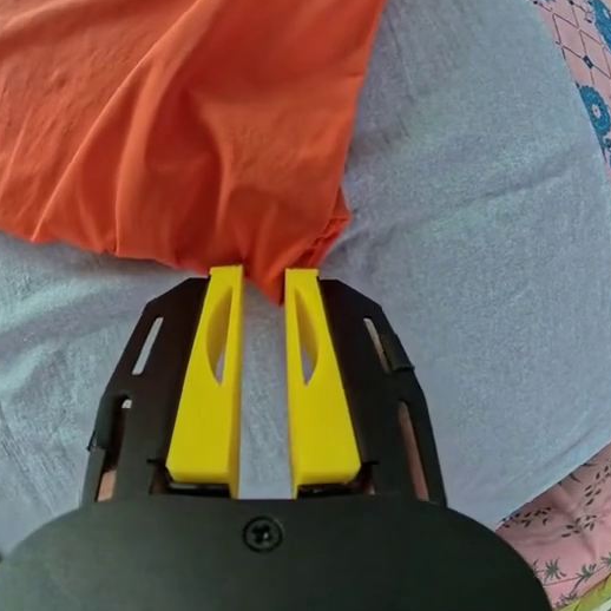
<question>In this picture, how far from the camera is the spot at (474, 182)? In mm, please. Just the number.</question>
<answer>172</answer>
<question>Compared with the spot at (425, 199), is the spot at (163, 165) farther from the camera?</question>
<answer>no</answer>
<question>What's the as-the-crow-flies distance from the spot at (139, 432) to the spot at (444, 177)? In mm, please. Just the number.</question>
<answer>184</answer>
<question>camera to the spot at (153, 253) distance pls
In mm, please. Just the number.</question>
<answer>137</answer>
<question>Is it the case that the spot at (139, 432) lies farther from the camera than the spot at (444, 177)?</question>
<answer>no</answer>
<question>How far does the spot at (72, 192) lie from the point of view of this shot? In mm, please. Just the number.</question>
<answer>124</answer>
